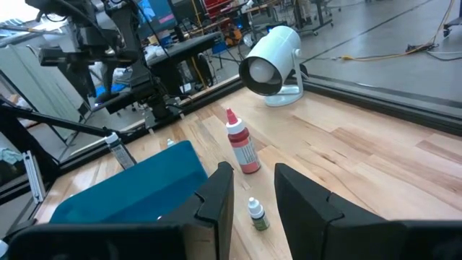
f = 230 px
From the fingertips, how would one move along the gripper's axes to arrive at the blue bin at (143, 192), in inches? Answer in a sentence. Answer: Getting the fingertips onto the blue bin at (143, 192) requires moving 7.2 inches to the left, 8.3 inches down and 11.1 inches forward.
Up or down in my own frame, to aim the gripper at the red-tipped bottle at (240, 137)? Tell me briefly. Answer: You'd move down.
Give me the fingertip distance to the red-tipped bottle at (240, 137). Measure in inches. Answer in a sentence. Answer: From the fingertips, the distance to the red-tipped bottle at (240, 137) comes to 10.3 inches.
